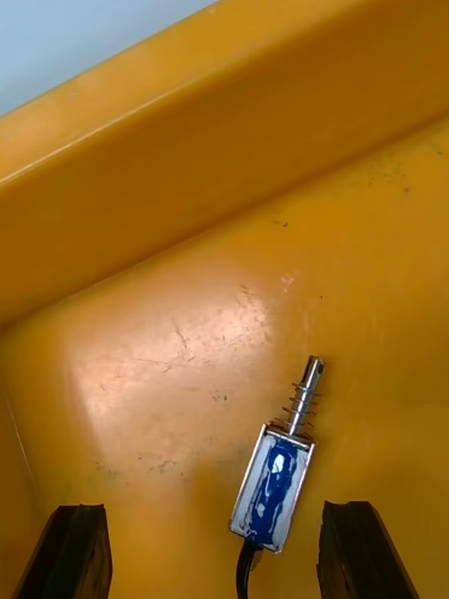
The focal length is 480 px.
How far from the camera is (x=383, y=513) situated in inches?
5.31

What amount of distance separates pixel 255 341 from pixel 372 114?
7.3 cm

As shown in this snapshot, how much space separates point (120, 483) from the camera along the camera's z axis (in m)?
0.149

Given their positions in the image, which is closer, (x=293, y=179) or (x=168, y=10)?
(x=293, y=179)

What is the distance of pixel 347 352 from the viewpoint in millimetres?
142

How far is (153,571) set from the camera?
0.144 m

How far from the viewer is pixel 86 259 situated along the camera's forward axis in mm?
140

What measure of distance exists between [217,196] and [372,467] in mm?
90

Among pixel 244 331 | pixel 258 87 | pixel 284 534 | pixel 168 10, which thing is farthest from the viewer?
pixel 168 10

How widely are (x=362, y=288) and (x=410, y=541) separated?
0.238ft

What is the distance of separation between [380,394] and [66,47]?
0.167 meters

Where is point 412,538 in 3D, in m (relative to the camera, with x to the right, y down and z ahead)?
(0.052, 0.066, 0.132)

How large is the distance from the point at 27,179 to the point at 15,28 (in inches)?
5.01

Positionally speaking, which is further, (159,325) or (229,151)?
(159,325)

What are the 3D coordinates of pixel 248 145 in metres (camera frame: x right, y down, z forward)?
(0.006, -0.038, 0.118)

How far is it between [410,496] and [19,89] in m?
0.194

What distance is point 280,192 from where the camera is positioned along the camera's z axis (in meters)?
0.150

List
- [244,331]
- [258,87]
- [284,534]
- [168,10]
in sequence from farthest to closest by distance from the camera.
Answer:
[168,10] → [244,331] → [284,534] → [258,87]

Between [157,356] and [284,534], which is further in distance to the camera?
[157,356]

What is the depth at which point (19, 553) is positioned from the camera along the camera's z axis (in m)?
0.140

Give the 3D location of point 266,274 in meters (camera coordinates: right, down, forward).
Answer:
(0.013, -0.008, 0.150)

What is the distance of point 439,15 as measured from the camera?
0.329ft

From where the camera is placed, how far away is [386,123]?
136 millimetres
